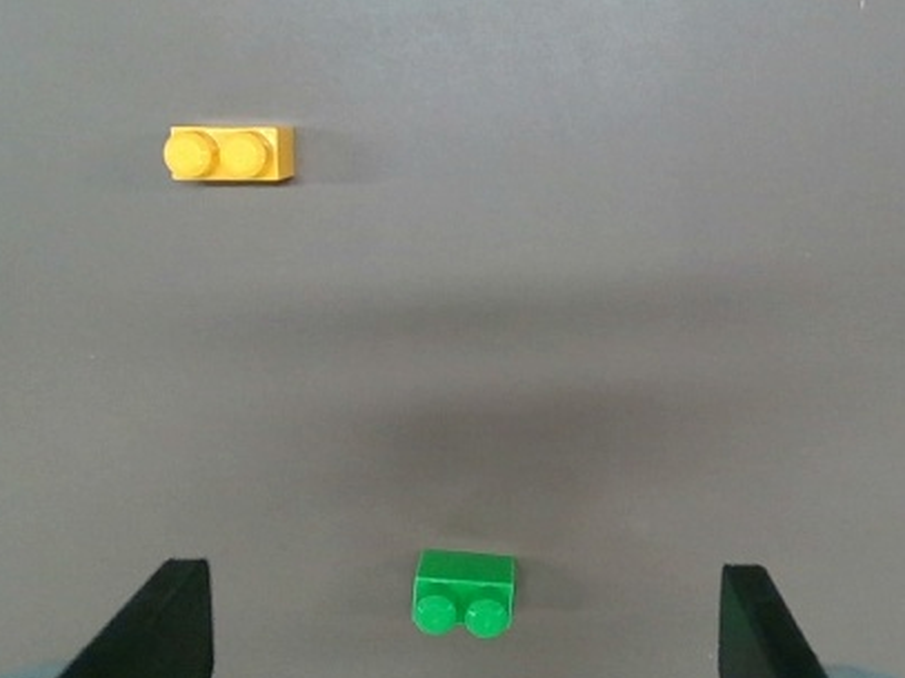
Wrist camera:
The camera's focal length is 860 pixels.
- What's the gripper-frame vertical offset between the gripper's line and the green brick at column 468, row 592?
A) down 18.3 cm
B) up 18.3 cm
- A)
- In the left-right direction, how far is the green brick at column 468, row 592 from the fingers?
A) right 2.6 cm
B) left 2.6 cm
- B)
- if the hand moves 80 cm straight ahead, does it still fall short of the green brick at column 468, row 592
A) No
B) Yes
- A)
